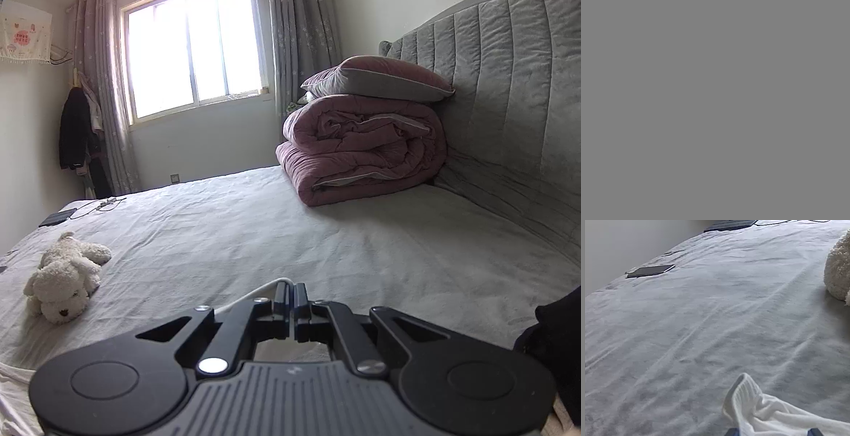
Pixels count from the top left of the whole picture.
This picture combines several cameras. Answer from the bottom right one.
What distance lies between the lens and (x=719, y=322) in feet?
1.289

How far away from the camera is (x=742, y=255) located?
73.9 centimetres

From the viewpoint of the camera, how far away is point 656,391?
29.3cm

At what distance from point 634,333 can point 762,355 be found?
0.256 meters

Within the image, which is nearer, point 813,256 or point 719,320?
point 719,320

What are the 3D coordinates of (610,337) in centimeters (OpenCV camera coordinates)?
(-20.0, 1.2, 47.6)

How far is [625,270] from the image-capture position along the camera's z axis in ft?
5.447

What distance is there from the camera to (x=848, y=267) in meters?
0.354

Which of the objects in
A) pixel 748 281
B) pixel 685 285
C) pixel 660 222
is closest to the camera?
pixel 748 281

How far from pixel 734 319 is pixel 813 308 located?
112mm

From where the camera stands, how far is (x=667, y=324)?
0.445 m

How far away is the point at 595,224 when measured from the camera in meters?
1.441

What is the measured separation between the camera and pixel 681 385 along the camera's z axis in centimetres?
29.0

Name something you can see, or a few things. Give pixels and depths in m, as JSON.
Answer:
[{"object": "grey bed", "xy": [689, 340], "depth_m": 0.374}, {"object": "phone", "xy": [650, 271], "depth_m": 0.861}, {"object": "tablet", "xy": [732, 224], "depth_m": 1.280}]

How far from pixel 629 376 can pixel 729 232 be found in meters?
0.960

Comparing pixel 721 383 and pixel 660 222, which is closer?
pixel 721 383

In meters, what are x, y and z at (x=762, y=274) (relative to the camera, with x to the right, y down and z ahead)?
(0.089, -0.111, 0.541)

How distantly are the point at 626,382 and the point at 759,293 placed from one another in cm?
25.5
